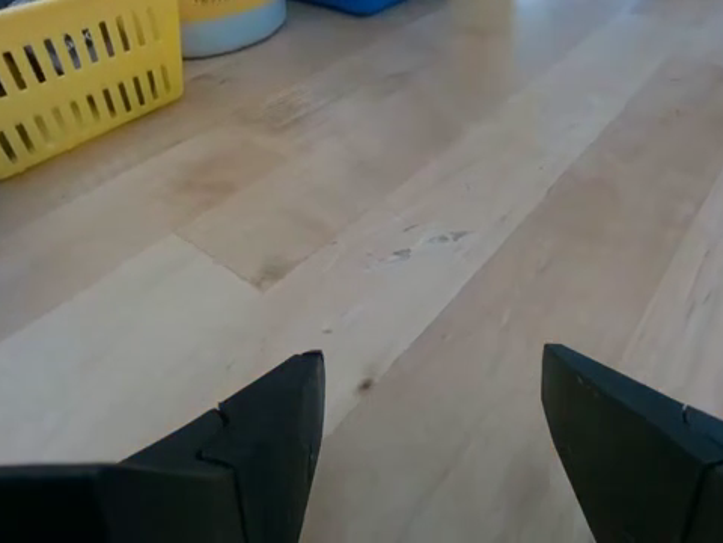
- In the actual world, the point at (362, 26) is how far from the point at (555, 148)? Report lengths in m. Roughly is fine. Tell me briefly.
- About 0.16m, straight-line.
- In the actual world, the point at (36, 448) is how far from the point at (246, 483)? Report lengths in m. Roughly is fine. Tell me briefly.
- About 0.09m, straight-line.
- In the actual world, the point at (449, 174) is how far from the point at (592, 391)? Report lengths in m. Roughly is fine. Tell me briefly.
- About 0.13m, straight-line.
- Which lies at the greater depth: the point at (362, 26) or the point at (449, 174)? Answer in a sentence.
- The point at (362, 26) is the more distant one.
- From where the camera sits, does the point at (36, 448) lie nearer than the point at (555, 148)?
- Yes
- Camera-to-point at (458, 512) range? Report lengths in m. Roughly is fine. Tell me briefly.
- Maybe 0.11m.
- If I'm looking through this camera, how far away is the point at (592, 391)? Report lengths in m. Roughly is fine. Answer in a sentence.
- Its depth is about 0.08m.
